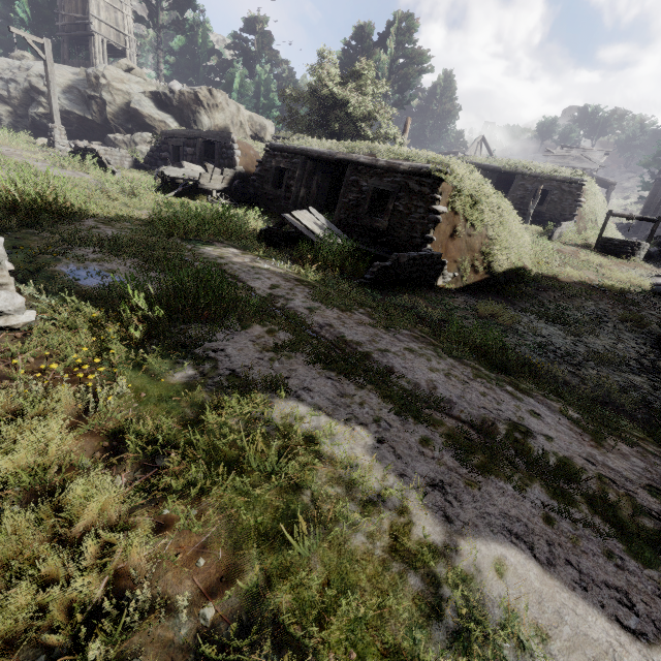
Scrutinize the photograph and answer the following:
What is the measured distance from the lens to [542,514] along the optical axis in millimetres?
2547

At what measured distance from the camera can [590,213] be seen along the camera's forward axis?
18953 mm

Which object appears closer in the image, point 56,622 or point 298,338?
point 56,622

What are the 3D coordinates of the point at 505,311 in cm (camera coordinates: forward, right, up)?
(796, 421, 46)

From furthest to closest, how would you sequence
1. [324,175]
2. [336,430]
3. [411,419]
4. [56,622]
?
1. [324,175]
2. [411,419]
3. [336,430]
4. [56,622]

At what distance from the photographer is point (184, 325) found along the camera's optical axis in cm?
384

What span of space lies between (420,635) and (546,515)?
149 centimetres

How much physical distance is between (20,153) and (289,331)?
15.1 meters

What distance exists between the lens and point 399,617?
1.77 meters

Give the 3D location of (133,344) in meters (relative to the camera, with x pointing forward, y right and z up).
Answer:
(3.39, -2.02, -0.14)

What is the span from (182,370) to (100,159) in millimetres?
14989

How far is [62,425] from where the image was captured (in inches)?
94.7

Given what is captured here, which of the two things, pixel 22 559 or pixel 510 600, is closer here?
pixel 22 559

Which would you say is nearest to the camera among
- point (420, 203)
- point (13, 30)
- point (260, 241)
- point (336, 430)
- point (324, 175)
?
point (336, 430)

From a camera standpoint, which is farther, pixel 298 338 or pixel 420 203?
pixel 420 203

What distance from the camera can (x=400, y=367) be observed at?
4254mm

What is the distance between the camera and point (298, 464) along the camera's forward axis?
2482 millimetres

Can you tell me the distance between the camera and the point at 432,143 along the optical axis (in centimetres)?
5591

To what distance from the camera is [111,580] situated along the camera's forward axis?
1668 mm

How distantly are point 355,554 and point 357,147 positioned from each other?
42.0ft

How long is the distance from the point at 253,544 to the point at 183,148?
19496 millimetres

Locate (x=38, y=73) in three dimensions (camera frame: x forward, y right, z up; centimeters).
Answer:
(2045, -1806, 1588)

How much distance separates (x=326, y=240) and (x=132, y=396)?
6.53m
